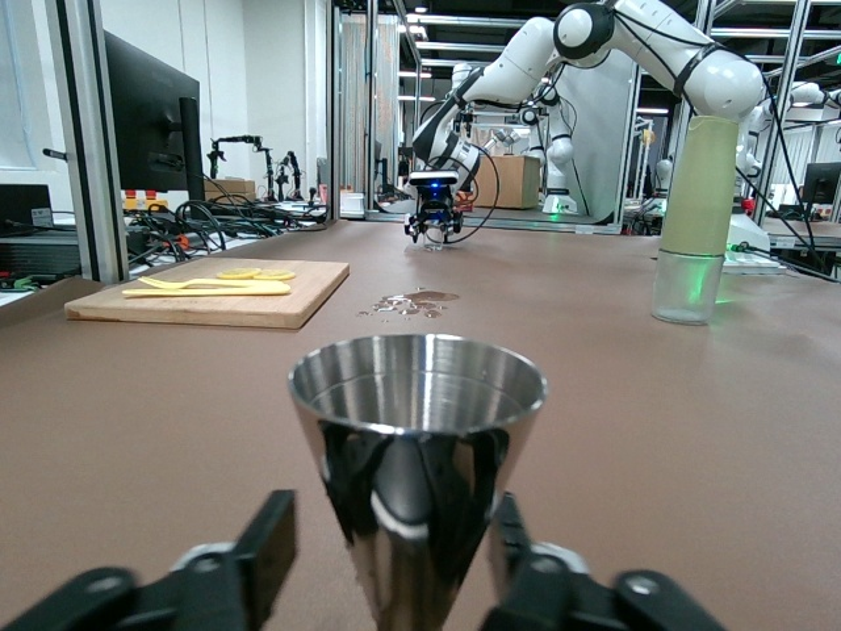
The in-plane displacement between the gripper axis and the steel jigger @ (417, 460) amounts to 0.9 cm right and 4.7 cm up.
